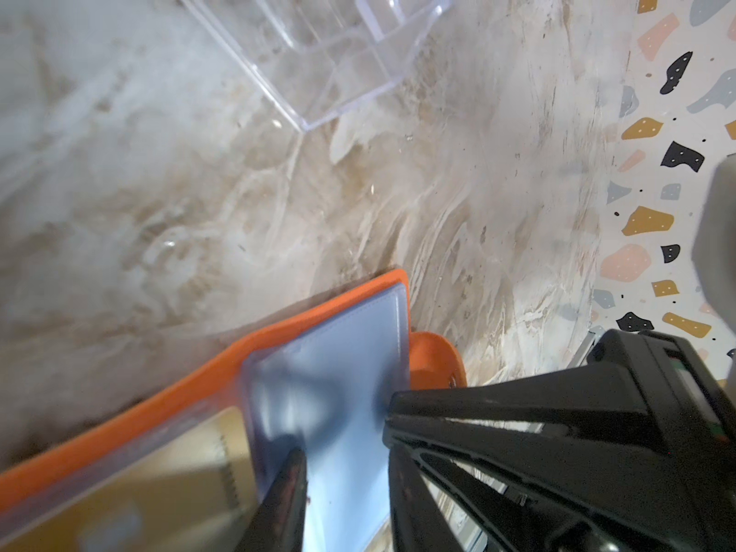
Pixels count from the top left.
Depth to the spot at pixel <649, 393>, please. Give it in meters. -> That's 0.10 m.
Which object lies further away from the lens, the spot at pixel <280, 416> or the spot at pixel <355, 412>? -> The spot at pixel <355, 412> is the more distant one.
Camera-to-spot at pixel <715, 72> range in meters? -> It's roughly 0.43 m from the lens.
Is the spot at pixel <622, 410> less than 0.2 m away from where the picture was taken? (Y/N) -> Y
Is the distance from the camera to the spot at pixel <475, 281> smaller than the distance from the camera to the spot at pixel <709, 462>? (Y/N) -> N
